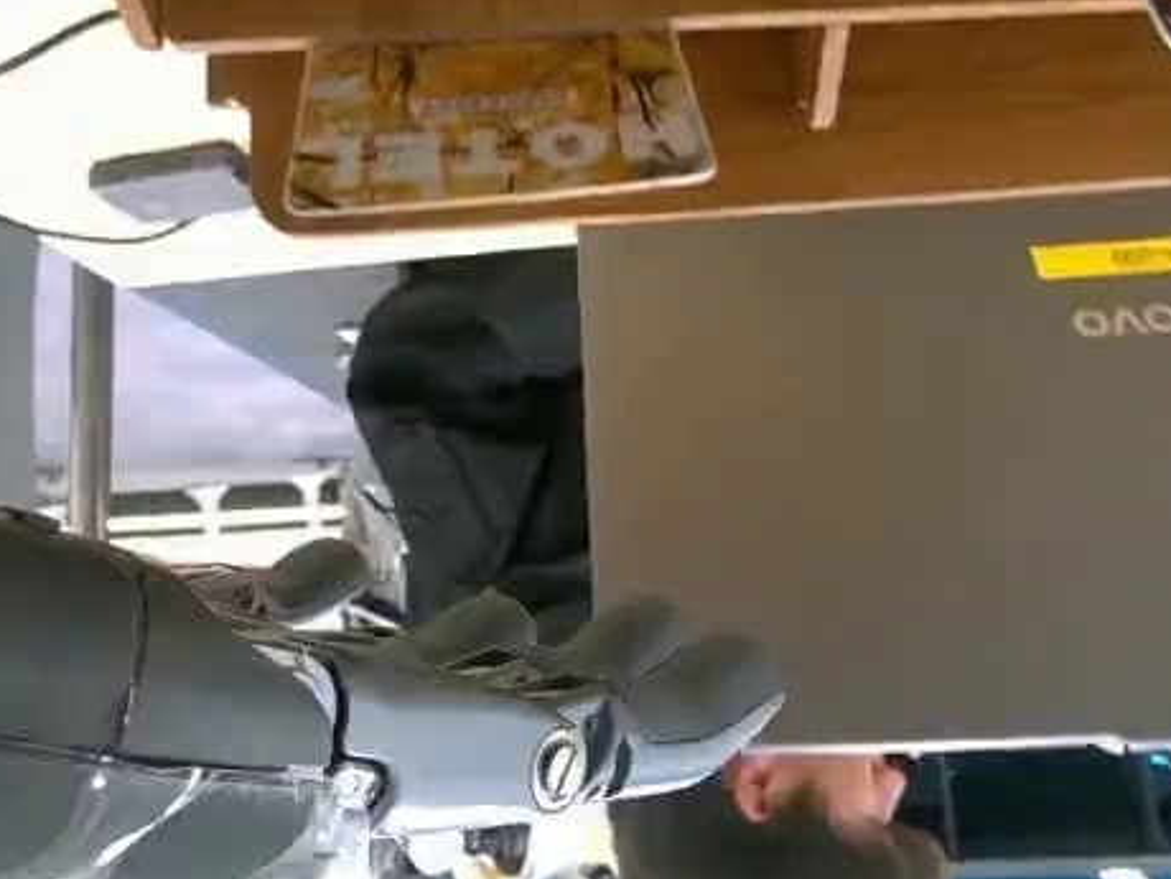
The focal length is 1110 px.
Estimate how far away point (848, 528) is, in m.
0.298
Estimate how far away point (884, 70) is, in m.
0.184
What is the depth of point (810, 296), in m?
0.337
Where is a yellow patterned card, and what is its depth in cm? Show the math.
Location: (492, 121)
Endpoints: (296, 132), (700, 114)
Apparent span = sqrt((700 - 296)^2 + (132 - 114)^2) = 404 px
Actual span: about 5.3 cm
Depth = focal length * actual span / apparent span = 1110 * 5.3 / 404 = 14.6 cm
